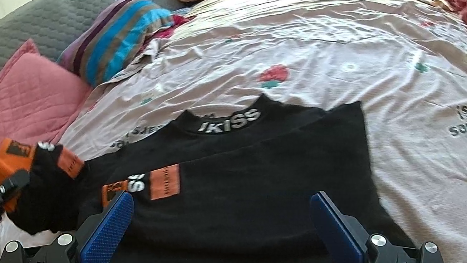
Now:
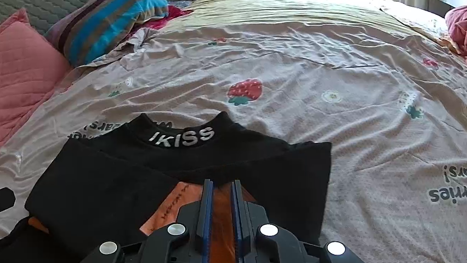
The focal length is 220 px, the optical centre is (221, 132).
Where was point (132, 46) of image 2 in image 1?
[150, 57]
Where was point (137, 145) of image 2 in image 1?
[187, 137]
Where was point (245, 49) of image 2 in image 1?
[261, 40]
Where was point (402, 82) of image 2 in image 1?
[406, 44]
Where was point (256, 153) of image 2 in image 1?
[301, 121]
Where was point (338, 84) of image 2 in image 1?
[352, 56]
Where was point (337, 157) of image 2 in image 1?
[367, 114]
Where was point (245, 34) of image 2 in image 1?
[256, 27]
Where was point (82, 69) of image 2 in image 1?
[103, 86]
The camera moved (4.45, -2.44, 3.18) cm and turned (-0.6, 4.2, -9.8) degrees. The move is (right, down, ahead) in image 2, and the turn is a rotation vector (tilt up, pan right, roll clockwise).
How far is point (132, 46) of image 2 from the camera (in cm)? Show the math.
In image 1: (150, 57)
Lens distortion: too large to triangulate
Depth by eye ≈ 65.0 cm
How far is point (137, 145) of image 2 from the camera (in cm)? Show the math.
In image 1: (187, 137)
Lens distortion: too large to triangulate
Depth by eye ≈ 29.2 cm
